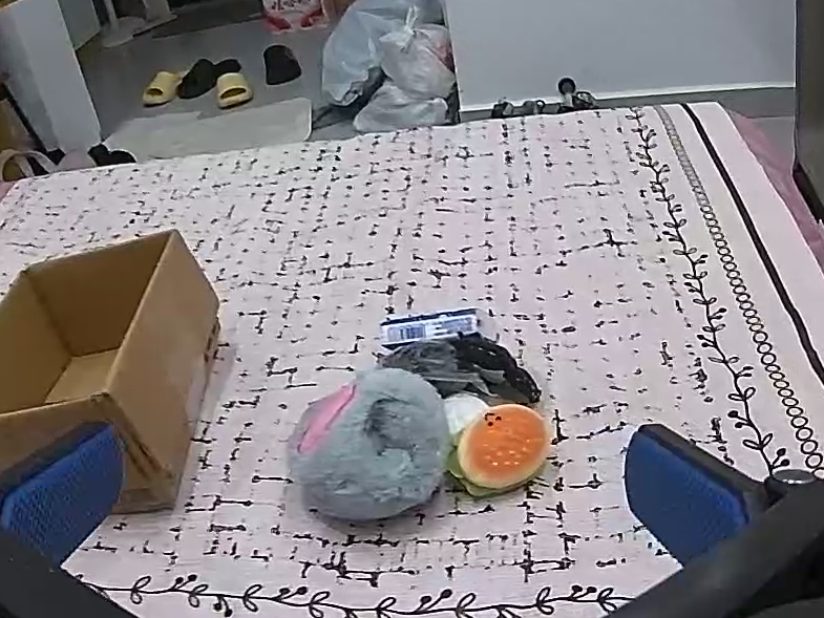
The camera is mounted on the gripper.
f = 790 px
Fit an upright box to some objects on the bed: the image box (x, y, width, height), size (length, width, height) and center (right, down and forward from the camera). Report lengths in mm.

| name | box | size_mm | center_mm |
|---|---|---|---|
| grey plush toy | [290, 369, 160, 152] | [91, 56, 81] | [-18, 93, 447] |
| orange round plush toy | [456, 404, 95, 89] | [58, 37, 40] | [57, 90, 463] |

